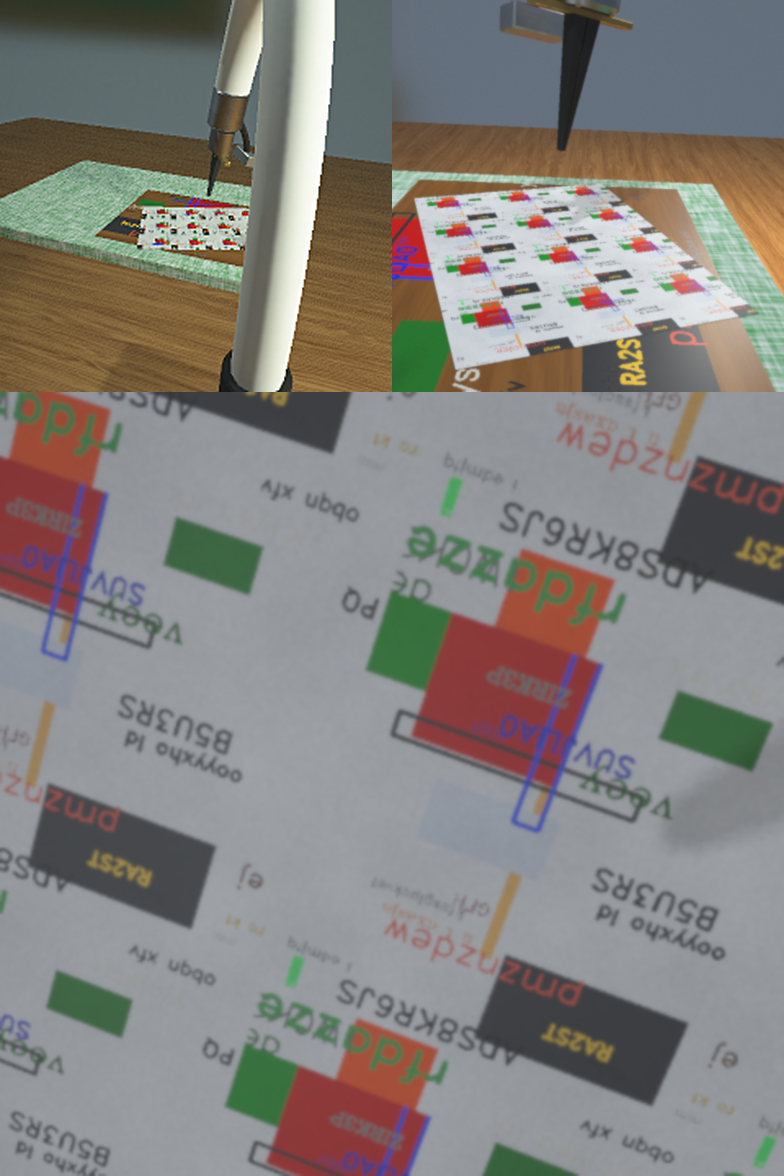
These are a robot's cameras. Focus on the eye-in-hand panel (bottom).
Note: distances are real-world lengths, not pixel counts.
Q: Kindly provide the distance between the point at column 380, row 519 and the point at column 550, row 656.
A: approx. 30 mm
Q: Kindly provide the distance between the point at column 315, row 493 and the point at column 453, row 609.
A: approx. 25 mm
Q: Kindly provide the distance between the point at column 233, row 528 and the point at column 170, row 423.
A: approx. 17 mm
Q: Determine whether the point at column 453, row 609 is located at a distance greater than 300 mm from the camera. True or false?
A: false
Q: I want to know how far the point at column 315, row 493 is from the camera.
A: approx. 166 mm
